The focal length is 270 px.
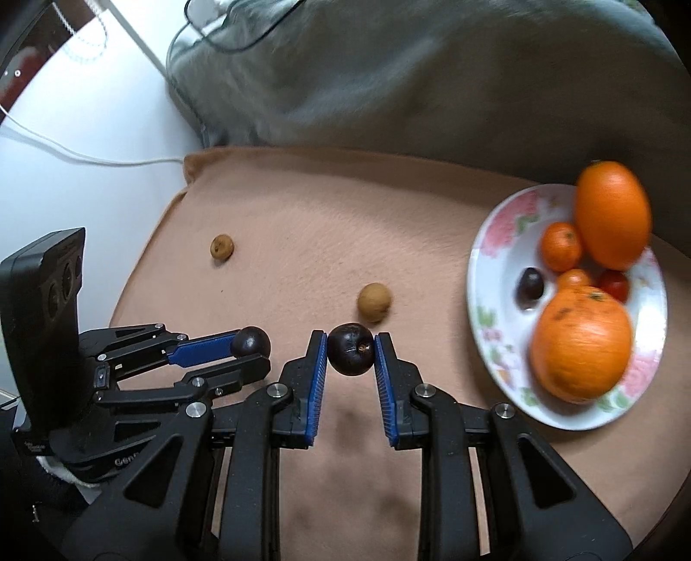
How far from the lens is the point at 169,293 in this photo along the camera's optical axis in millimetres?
307

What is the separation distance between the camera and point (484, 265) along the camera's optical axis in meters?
0.16

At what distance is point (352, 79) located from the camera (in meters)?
0.17

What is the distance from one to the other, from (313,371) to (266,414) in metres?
0.03

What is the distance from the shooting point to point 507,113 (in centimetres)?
13.3

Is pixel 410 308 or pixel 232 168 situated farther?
pixel 232 168

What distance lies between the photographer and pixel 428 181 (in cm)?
22.8

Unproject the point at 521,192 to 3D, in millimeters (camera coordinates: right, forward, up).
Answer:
(134, 165, 63)

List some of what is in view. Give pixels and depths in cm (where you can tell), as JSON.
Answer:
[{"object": "flowered plate", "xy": [496, 241], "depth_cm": 16.5}, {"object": "cable", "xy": [86, 157]}]

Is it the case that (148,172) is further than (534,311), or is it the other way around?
(148,172)

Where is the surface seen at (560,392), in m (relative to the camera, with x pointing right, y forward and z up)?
(0.115, 0.097, -0.064)

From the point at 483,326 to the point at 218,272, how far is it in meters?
0.27

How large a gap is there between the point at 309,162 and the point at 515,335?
10.93 inches

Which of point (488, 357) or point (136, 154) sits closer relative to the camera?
point (488, 357)

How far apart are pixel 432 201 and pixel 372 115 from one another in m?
0.09

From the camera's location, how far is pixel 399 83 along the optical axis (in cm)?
15.2

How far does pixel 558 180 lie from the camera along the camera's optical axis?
159 millimetres

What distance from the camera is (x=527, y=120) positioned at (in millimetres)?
129
